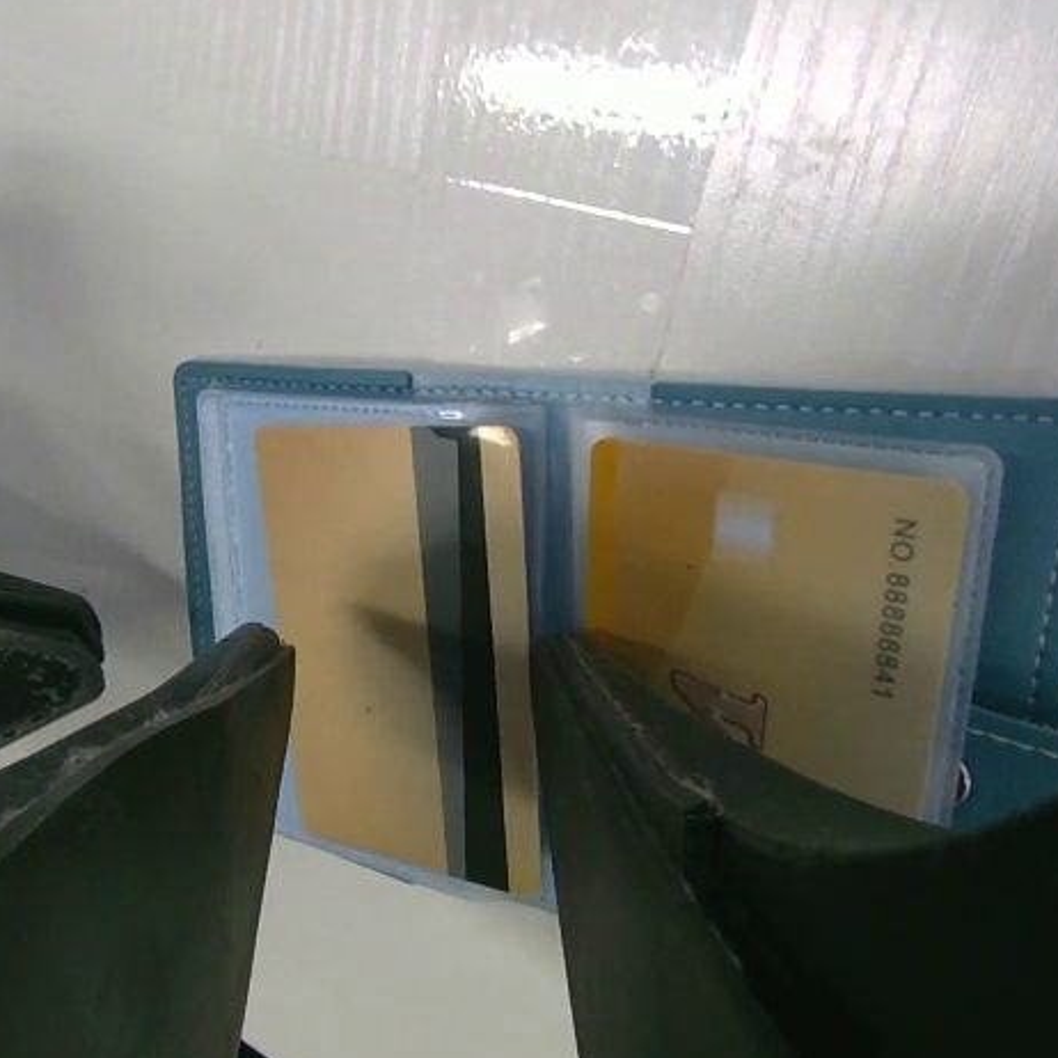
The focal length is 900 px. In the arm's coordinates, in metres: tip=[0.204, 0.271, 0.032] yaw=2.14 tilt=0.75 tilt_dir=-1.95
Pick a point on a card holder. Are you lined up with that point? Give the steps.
Card holder: at (1033, 456)
Spot straight below the gripper: (440, 622)
Offset right in the picture ~ 0.083 m
Offset up in the picture ~ 0.037 m
Picture right, in the arm's axes = (cos(yaw), sin(yaw)) = (cos(2.14), sin(2.14)) = (-0.539, 0.842)
Picture up, in the arm's axes = (-sin(yaw), cos(yaw)) = (-0.842, -0.539)
Move = offset right * picture right + offset up * picture up = 0.083 * (-0.539, 0.842) + 0.037 * (-0.842, -0.539) = (-0.076, 0.050) m
New position = tip + move = (0.204, 0.271) + (-0.076, 0.050) = (0.128, 0.321) m
Distance to move = sqrt((-0.076)**2 + 0.050**2) = 0.091 m
Lined up (within 0.02 m)? 0.091 >= 0.02, so no
